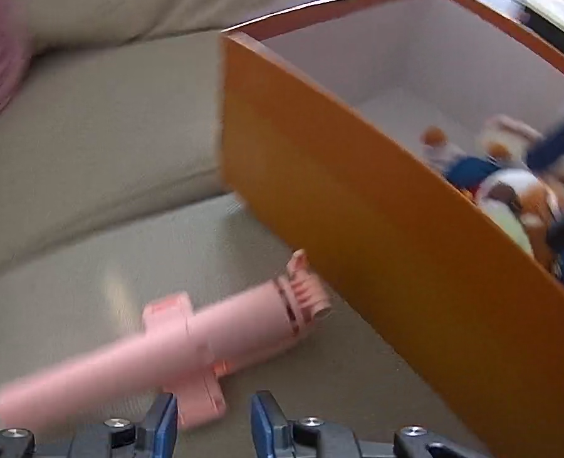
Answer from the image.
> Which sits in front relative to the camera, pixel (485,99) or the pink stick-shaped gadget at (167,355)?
pink stick-shaped gadget at (167,355)
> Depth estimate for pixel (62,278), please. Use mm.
279
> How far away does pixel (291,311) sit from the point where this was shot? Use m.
0.222
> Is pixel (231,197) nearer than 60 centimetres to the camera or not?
Yes
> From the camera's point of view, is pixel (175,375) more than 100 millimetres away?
Yes
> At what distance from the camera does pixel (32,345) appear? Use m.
0.250
